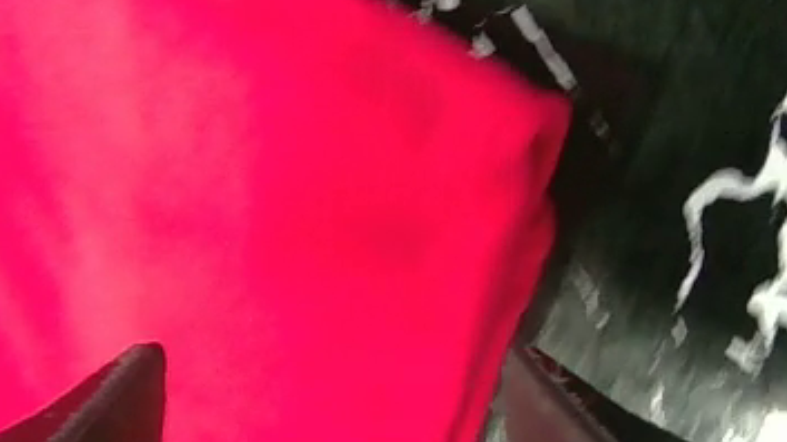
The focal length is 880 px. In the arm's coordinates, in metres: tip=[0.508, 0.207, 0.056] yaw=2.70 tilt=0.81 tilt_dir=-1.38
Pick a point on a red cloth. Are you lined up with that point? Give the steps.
Red cloth: at (96, 123)
Going straight down, the gripper lands at: (404, 320)
Error right in the image ≈ -0.074 m
Error up in the image ≈ 0.036 m
Image right, in the arm's axes = (cos(yaw), sin(yaw)) = (cos(2.70), sin(2.70)) = (-0.904, 0.427)
Image up, in the arm's axes = (-sin(yaw), cos(yaw)) = (-0.427, -0.904)
Move = error right * image right + error up * image up = -0.074 * (-0.904, 0.427) + 0.036 * (-0.427, -0.904) = (0.052, -0.064) m
New position = tip + move = (0.508, 0.207) + (0.052, -0.064) = (0.560, 0.143) m
Distance to move = sqrt(0.052^2 + (-0.064)^2) = 0.082 m
Lined up (within 0.02 m)? 0.082 >= 0.02, so no
